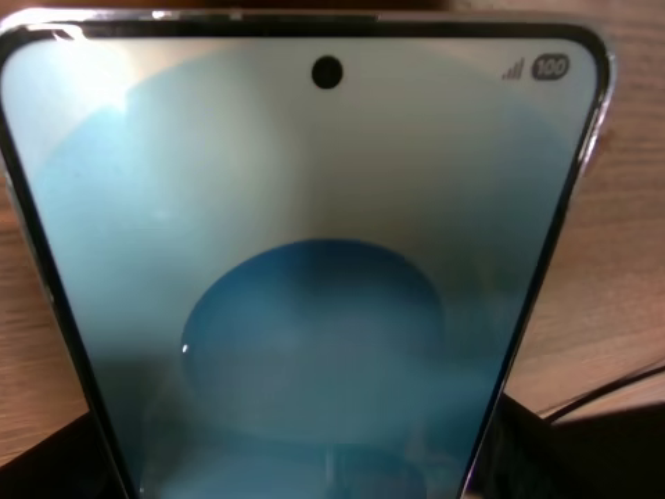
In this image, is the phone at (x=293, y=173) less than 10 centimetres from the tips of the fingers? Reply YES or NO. YES
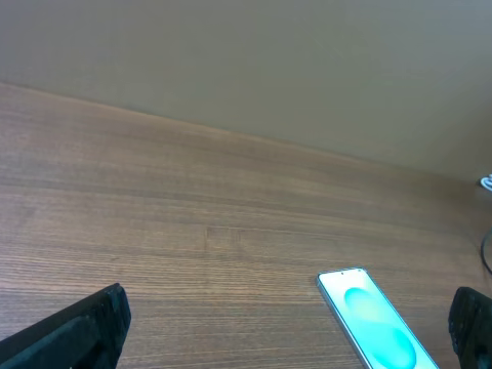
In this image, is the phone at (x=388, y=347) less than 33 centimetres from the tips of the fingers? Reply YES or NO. YES
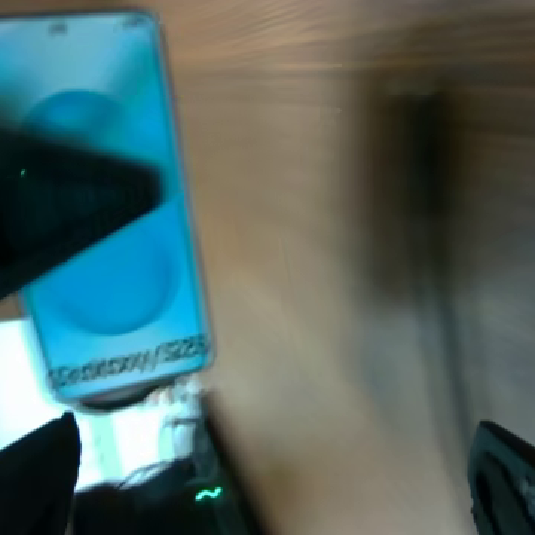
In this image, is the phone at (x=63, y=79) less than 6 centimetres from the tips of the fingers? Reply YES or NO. NO
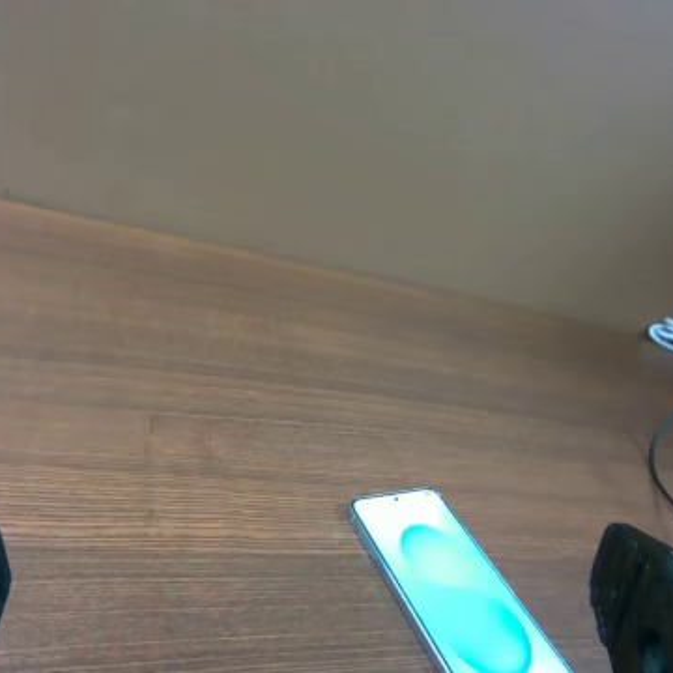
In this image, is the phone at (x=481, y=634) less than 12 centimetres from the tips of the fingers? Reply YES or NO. NO
